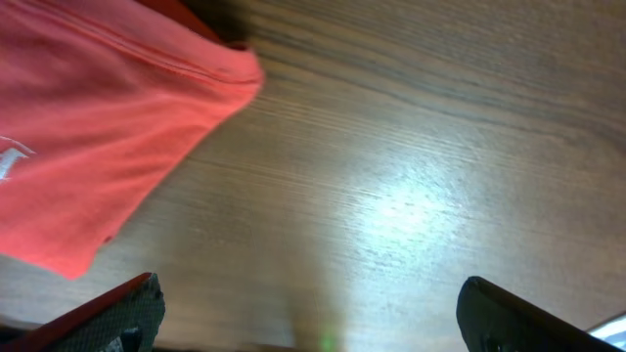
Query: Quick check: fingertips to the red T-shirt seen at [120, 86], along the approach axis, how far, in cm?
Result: 11.3
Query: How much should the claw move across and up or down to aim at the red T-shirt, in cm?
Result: 11.0 left, 4.2 up
